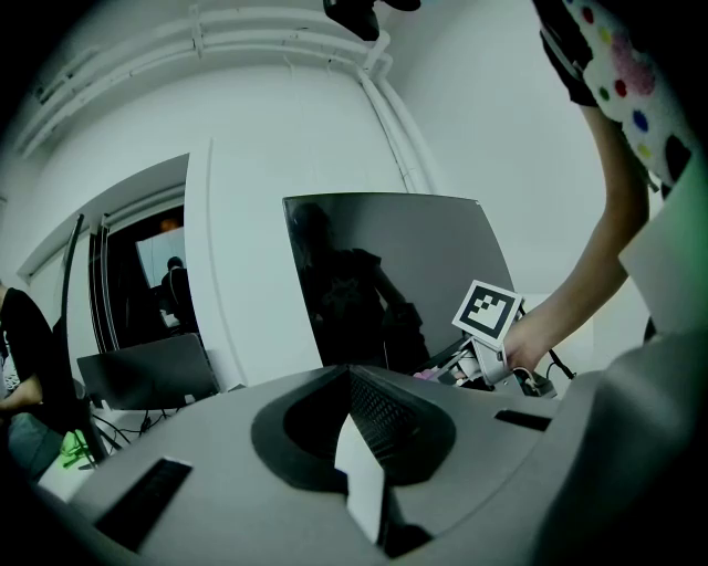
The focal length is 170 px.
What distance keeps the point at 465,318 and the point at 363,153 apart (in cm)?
99.7

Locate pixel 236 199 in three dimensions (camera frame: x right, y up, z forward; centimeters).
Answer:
(-47.3, 33.7, 56.5)

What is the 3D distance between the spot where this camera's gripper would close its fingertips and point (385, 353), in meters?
0.167

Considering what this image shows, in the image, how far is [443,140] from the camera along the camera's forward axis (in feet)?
2.935

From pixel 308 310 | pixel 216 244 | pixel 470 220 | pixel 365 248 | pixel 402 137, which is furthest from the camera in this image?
pixel 402 137

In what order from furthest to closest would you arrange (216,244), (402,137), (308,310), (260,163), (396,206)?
(402,137)
(260,163)
(216,244)
(396,206)
(308,310)

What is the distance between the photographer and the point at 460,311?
19.1cm

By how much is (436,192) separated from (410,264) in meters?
0.907

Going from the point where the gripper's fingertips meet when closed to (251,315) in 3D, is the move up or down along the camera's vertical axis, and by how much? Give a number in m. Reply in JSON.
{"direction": "down", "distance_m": 0.073}

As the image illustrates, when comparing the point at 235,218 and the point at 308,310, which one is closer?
the point at 308,310

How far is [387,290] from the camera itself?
28.7 centimetres

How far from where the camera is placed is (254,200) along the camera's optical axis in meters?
0.593

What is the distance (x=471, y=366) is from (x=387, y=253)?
225 mm

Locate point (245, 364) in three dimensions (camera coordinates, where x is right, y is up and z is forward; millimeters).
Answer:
(-395, -309, 522)

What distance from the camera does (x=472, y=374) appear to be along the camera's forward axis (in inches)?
6.54

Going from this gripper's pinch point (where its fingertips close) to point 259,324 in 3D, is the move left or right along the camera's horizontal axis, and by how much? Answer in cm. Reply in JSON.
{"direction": "left", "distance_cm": 34.8}

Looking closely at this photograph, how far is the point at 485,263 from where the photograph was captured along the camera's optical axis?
39.8cm

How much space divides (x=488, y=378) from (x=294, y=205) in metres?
0.377

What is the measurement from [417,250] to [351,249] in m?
0.146

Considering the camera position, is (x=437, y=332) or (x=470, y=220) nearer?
(x=437, y=332)

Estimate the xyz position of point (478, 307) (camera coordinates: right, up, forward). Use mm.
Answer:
(155, -32, 173)

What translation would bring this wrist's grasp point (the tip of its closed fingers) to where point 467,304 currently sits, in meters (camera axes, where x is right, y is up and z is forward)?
(0.140, 0.024, 0.078)

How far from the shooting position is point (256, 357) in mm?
541

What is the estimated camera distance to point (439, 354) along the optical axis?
0.283m

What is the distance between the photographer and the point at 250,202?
58.7cm
